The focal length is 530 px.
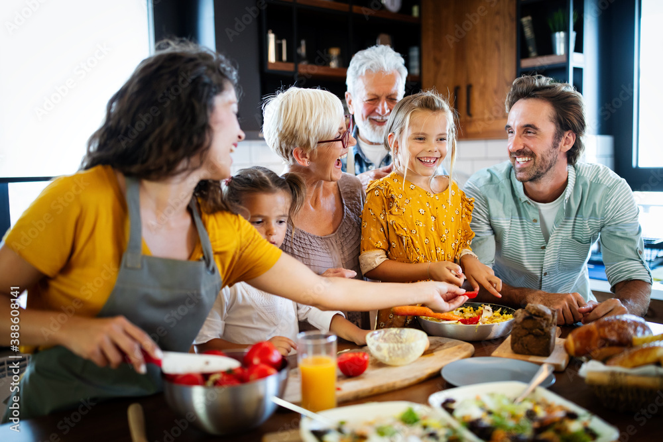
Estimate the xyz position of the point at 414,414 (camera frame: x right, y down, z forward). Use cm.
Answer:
(16, 37, 102)

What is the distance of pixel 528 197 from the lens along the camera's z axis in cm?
247

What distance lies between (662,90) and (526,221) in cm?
205

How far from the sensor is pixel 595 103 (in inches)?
150

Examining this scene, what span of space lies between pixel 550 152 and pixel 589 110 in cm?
155

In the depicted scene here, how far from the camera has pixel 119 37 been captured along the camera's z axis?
127 inches

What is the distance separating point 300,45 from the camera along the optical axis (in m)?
3.88

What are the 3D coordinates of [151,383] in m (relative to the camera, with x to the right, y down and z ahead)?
(-0.44, 0.39, 1.28)

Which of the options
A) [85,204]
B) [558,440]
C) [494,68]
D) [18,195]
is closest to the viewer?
[558,440]

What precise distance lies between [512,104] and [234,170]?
1.83 metres

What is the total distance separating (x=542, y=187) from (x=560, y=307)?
2.77 ft

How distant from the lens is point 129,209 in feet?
3.94

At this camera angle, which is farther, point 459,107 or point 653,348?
point 459,107

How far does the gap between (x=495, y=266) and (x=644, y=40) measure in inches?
90.3

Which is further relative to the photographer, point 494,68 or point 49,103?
point 494,68

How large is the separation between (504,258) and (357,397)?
149 centimetres

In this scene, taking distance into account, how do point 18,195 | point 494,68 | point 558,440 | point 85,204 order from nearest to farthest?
1. point 558,440
2. point 85,204
3. point 18,195
4. point 494,68

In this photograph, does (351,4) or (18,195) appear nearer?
(18,195)

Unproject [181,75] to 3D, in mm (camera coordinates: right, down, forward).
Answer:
(-345, -335, 1221)

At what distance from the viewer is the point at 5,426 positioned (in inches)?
45.4

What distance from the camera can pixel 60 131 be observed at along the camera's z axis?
301cm

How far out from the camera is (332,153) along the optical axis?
2.11 metres

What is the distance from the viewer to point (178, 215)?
135 cm
